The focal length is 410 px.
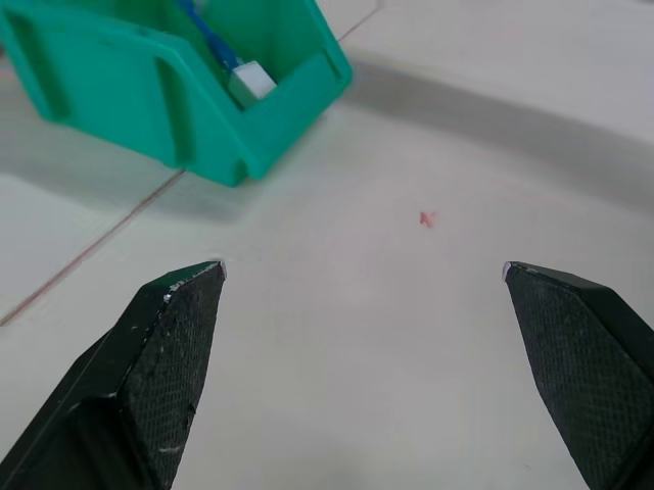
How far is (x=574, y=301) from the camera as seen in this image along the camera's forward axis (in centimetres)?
7.4

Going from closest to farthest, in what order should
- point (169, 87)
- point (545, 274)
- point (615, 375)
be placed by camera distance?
1. point (615, 375)
2. point (545, 274)
3. point (169, 87)

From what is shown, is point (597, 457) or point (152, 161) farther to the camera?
point (152, 161)

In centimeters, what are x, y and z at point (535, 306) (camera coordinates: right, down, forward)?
(4.6, 1.3, 8.9)

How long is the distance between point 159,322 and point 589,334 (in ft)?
0.242

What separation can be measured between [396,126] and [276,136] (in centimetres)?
10.5

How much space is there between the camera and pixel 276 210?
21.4 cm

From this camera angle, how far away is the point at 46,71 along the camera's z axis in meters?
0.212

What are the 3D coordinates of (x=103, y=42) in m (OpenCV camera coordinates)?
(-0.101, -0.093, 0.180)

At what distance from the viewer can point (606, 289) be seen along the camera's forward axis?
75mm

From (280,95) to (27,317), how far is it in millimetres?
155

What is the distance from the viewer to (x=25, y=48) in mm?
200

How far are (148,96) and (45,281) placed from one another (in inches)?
3.78

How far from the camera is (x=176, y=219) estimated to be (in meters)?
0.204

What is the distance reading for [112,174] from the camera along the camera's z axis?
0.221m

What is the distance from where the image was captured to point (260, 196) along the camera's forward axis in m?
0.222

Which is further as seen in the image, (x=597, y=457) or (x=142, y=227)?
(x=142, y=227)

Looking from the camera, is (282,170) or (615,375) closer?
(615,375)

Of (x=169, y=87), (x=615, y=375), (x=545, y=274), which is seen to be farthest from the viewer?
(x=169, y=87)

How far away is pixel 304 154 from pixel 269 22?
86 mm

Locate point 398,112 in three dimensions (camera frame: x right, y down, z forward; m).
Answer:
(0.051, -0.096, 0.289)

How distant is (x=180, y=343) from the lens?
0.240 feet

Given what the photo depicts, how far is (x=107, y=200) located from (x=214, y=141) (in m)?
0.067
